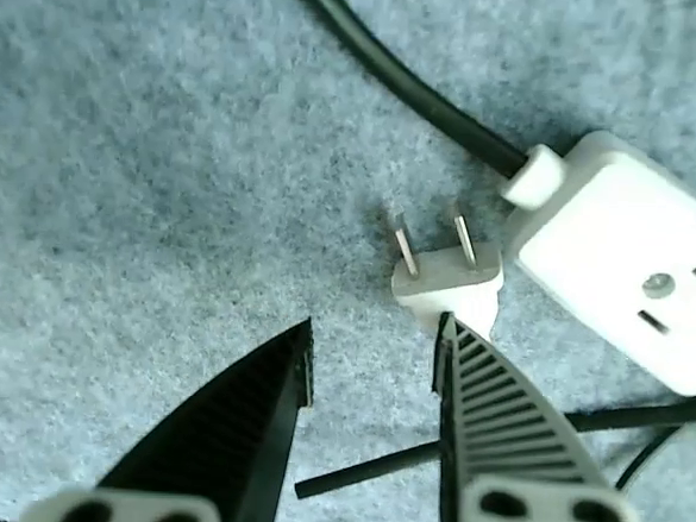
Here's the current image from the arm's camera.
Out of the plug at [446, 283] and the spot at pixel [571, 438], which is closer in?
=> Looks like the spot at pixel [571, 438].
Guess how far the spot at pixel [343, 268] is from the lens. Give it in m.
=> 0.127 m, roughly.
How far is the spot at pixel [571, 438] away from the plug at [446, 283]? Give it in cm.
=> Around 4.1 cm, point to point.
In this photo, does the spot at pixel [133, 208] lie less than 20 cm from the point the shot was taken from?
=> yes
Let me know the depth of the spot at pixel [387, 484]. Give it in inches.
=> About 6.8 in.
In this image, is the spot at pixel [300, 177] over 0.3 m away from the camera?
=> no
